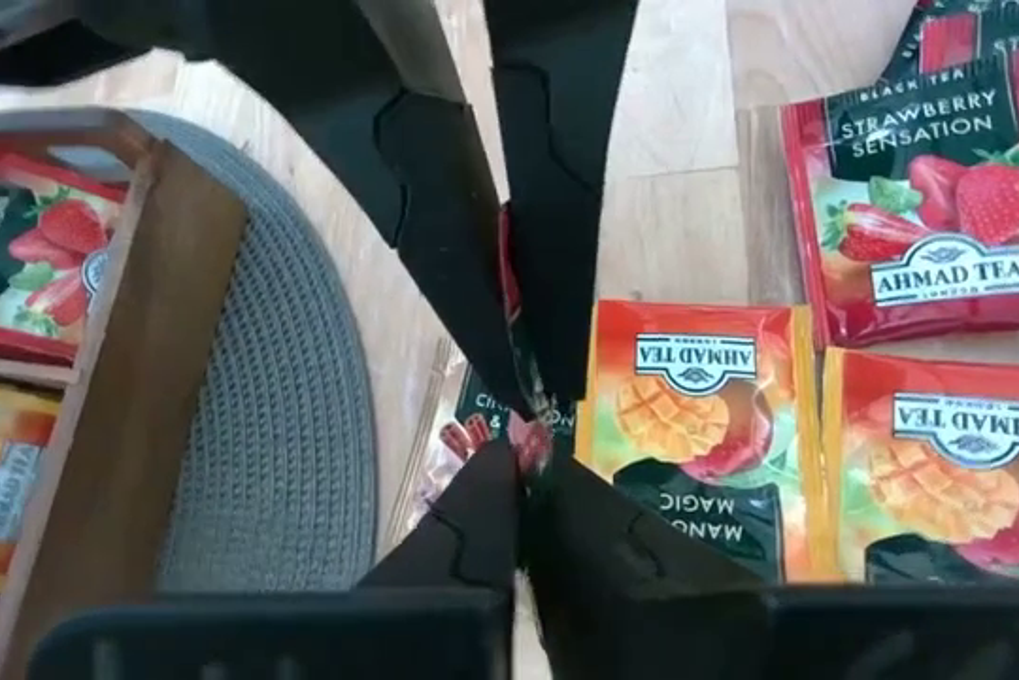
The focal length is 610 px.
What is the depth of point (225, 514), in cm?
20.6
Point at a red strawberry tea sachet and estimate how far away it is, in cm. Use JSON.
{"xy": [919, 152], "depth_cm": 16.3}
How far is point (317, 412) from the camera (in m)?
0.207
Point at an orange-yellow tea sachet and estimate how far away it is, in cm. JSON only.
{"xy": [697, 437], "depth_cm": 16.4}
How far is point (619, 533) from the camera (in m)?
0.069
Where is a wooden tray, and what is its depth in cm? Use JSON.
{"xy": [97, 512], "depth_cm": 18.4}
